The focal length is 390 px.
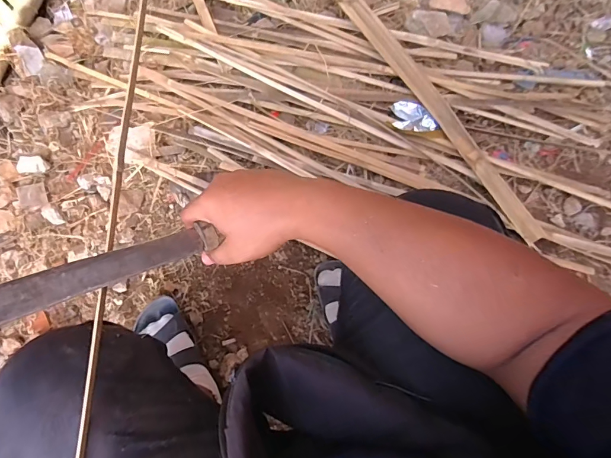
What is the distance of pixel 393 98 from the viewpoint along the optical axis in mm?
848

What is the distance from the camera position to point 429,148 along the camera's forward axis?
2.789 ft

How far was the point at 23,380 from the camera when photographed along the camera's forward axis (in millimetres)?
326

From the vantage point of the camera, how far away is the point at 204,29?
0.833 meters

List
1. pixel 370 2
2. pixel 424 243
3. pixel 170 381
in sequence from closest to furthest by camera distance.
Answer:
pixel 424 243
pixel 170 381
pixel 370 2

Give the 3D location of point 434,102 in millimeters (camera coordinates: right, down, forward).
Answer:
(261, -264, 815)

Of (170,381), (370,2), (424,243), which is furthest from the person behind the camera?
(370,2)

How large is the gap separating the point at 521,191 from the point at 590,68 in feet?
1.156

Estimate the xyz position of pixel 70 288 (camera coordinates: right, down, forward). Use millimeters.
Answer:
(-196, 50, 306)

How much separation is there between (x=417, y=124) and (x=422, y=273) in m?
0.596

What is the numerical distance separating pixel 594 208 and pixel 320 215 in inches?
30.85

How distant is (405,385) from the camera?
1.268ft

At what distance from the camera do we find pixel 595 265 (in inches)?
33.10

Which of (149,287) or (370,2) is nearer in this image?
(149,287)

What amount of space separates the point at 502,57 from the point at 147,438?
3.143 ft

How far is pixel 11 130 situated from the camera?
0.774 m

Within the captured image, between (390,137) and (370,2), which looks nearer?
(390,137)

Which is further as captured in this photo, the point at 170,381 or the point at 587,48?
the point at 587,48

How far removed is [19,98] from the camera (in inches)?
31.42

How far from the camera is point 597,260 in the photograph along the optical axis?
84.1 cm

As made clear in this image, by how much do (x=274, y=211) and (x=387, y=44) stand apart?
653mm

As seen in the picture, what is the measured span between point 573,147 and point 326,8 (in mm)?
631

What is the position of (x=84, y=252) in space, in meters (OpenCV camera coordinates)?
(-0.461, 0.049, 0.763)
